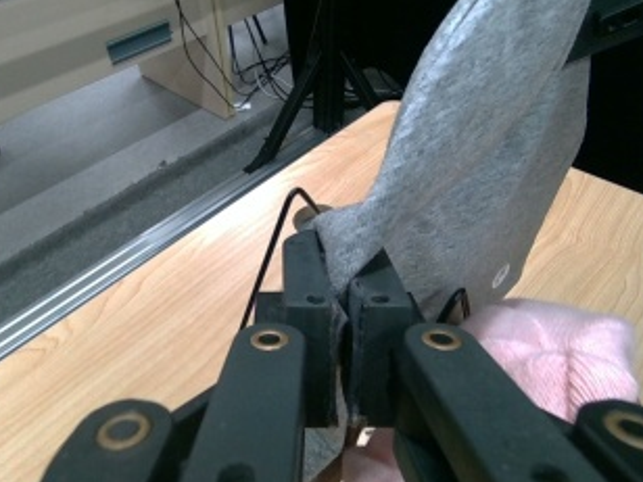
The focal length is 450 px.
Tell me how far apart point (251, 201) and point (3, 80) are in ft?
3.147

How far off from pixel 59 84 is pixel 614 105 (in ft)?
4.589

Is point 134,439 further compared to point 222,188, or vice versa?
point 222,188

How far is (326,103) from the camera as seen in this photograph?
1.518 metres

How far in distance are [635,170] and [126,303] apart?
129.2 centimetres

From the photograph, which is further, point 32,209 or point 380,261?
point 32,209

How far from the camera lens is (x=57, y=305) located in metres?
1.067

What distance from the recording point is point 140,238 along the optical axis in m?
1.230

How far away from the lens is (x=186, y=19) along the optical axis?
1352 mm

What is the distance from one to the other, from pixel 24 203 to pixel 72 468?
155.5cm

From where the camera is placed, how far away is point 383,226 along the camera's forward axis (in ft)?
0.312

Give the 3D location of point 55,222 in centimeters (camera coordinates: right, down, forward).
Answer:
(-78.3, -5.6, 126.5)

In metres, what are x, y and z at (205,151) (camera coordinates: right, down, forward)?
(-0.397, -0.306, 1.515)

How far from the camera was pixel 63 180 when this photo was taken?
54.92 inches

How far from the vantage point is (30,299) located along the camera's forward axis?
1.083m

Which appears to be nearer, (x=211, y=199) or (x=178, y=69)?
(x=211, y=199)

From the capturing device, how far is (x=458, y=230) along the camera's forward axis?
0.176 m
